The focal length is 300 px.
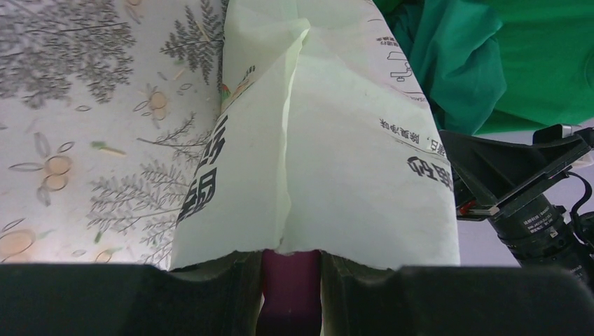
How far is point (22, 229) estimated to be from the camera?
12.9cm

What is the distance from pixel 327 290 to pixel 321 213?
1.21 inches

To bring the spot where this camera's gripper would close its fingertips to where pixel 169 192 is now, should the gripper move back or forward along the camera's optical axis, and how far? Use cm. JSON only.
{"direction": "forward", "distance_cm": 4.6}

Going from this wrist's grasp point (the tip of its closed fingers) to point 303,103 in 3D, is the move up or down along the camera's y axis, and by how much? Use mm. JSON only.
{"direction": "up", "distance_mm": 49}

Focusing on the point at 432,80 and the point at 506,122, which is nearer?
the point at 432,80

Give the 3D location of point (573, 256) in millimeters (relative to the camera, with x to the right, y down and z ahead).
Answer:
(264, 82, 286)

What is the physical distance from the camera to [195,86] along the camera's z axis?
7.68 inches

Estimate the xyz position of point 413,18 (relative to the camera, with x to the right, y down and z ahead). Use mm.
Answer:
(167, -222, 434)

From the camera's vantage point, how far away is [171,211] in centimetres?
20.1

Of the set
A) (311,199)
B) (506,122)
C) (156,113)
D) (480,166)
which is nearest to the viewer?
(311,199)

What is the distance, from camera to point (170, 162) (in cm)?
19.1

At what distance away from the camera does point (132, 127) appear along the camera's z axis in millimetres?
163

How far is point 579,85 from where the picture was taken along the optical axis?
455 millimetres

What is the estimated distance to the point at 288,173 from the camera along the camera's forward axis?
0.381 ft

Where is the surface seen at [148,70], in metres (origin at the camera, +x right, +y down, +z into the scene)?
(-0.082, -0.055, 0.164)

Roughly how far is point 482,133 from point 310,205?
0.623m

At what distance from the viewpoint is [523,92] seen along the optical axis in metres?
0.512

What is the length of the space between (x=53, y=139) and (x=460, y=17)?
0.428 metres

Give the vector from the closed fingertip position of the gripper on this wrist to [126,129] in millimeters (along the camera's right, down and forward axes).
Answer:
(-90, -41, 11)

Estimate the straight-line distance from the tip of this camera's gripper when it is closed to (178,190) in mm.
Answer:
95

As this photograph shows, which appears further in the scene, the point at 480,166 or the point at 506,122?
the point at 506,122

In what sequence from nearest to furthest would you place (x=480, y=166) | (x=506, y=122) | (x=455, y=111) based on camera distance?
(x=480, y=166) → (x=455, y=111) → (x=506, y=122)

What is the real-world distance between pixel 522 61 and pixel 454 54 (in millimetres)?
199

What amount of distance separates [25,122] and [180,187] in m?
0.092

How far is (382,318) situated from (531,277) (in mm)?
20

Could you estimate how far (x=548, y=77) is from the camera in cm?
46.9

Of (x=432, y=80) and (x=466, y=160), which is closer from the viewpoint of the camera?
(x=466, y=160)
